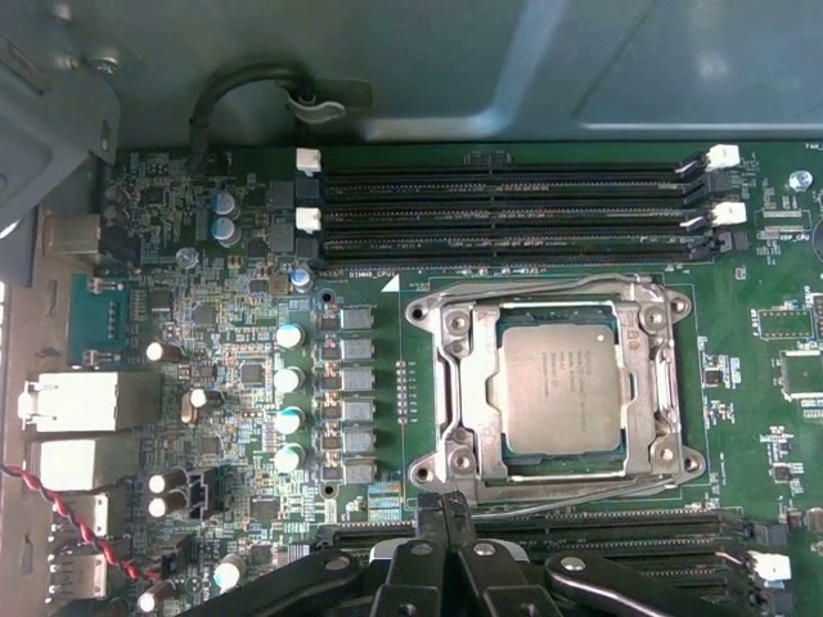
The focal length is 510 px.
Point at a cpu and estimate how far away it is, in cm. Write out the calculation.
Position in the image: (561, 384)
Endpoints: (550, 324), (559, 454)
Span in the image = sqrt((559 - 550)**2 + (454 - 324)**2) = 130 px
Physical span ~ 4.3 cm
Depth = focal length * physical span / span in the image = 510 * 4.3 / 130 = 16.9 cm
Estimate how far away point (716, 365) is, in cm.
18.1
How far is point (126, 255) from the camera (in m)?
0.17
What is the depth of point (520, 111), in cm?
17.2
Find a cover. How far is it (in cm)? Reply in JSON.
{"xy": [479, 393], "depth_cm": 17.1}
